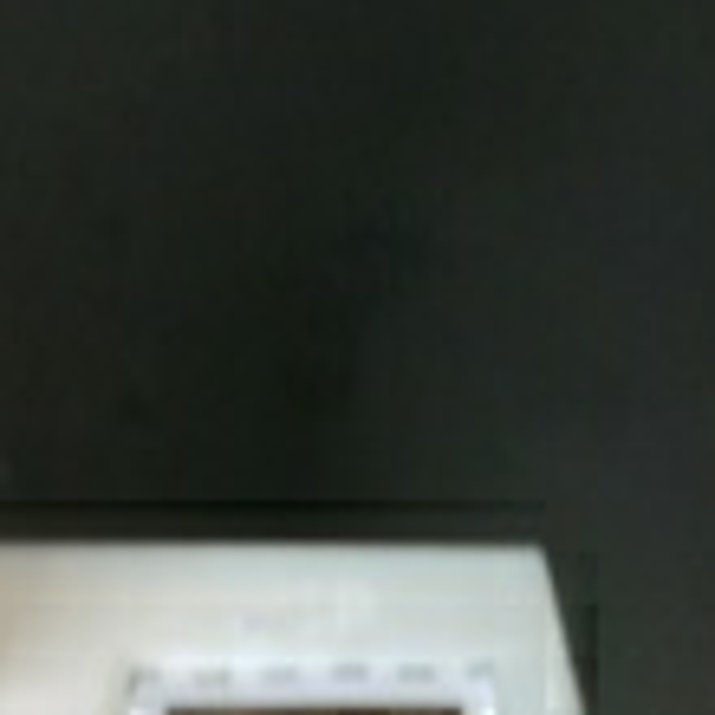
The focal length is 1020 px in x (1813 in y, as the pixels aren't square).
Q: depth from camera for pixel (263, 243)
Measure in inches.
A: 5.0 inches.
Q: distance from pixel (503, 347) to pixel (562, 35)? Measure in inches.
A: Around 0.9 inches, point to point.
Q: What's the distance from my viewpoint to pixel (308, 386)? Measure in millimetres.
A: It's about 130 millimetres away.
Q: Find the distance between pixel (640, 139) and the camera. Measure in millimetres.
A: Depth: 124 millimetres.
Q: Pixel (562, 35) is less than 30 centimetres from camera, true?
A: Yes
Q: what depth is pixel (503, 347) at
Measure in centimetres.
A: About 12.8 centimetres.
